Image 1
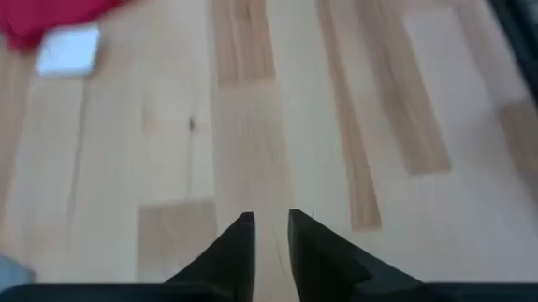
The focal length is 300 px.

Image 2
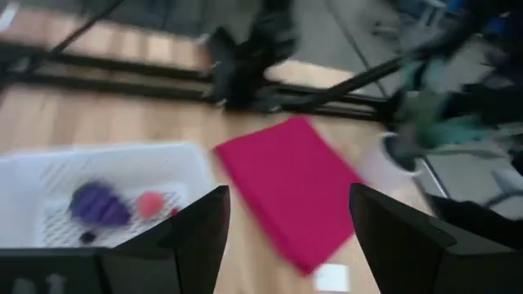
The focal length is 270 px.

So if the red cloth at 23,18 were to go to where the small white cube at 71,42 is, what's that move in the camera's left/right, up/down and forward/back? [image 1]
4.0cm to the right, 2.2cm down, 0.7cm back

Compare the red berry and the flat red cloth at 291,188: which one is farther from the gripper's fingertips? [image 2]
the flat red cloth

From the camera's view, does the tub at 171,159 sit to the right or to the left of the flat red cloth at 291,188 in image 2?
left

